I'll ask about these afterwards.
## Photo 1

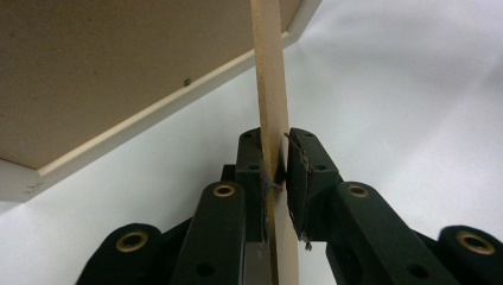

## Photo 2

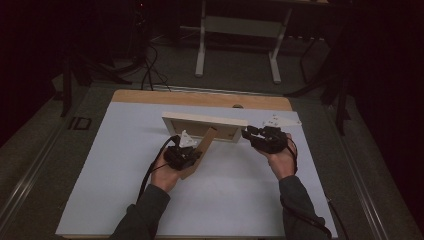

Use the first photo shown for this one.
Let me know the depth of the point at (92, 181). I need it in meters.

0.174 meters.

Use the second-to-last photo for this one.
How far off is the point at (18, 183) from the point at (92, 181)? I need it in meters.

0.038 meters.

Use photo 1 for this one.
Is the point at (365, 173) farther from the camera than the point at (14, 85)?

Yes.

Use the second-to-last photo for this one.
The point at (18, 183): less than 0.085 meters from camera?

No.

